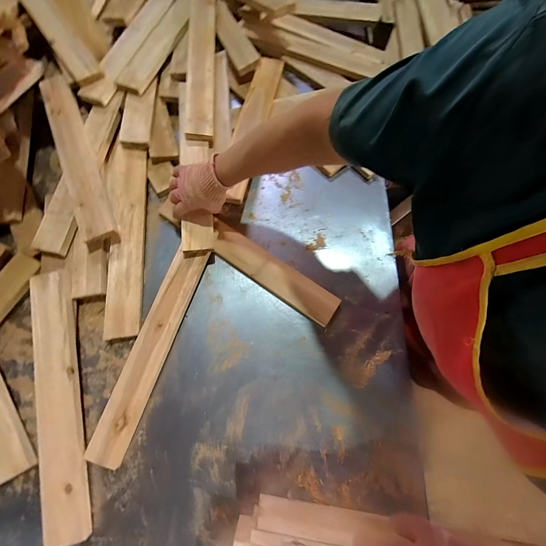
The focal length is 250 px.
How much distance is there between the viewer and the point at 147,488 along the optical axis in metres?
0.477

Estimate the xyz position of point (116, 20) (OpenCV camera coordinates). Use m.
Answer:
(-0.454, -0.733, 0.737)

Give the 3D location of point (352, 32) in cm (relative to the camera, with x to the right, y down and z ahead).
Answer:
(26.7, -80.8, 85.3)

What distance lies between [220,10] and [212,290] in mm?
937

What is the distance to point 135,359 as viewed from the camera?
1.741 feet

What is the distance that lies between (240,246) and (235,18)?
83.8cm

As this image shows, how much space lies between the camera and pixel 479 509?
3.496ft

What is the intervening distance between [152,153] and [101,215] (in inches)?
8.48

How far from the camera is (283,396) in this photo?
1.704 feet

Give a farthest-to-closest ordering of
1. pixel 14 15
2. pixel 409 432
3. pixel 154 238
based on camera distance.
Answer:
pixel 14 15 > pixel 154 238 > pixel 409 432

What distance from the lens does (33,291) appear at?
54.0 cm

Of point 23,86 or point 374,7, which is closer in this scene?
point 23,86

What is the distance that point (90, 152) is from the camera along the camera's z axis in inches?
24.89

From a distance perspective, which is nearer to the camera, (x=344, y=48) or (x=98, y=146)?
(x=98, y=146)

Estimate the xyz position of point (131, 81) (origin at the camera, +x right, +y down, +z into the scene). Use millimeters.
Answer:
(-381, -517, 684)

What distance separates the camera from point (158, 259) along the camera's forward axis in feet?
2.011

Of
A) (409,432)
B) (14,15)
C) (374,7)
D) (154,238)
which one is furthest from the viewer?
(374,7)

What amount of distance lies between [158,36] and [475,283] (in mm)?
1102

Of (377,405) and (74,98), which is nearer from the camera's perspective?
(377,405)

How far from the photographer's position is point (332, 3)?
2.698ft

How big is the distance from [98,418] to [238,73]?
38.04 inches

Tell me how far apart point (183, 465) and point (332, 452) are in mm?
290

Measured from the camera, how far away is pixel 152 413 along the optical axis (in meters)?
0.510
